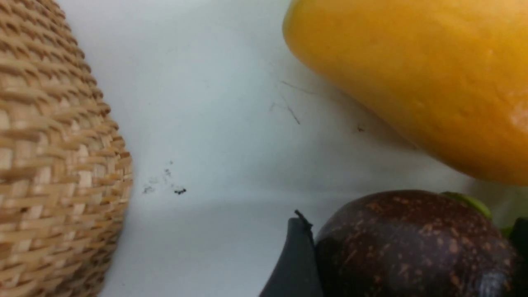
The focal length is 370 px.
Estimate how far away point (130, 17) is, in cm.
16.6
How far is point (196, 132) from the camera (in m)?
0.16
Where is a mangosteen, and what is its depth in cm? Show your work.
Position in the image: (412, 242)
Endpoints: (316, 243), (511, 243)
Size in the image = 511 - 316 = 195 px
Real size ≈ 4.8 cm
Depth = focal length × real size / size in the image = 370 × 4.8 / 195 = 9.1 cm
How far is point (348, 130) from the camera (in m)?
0.16
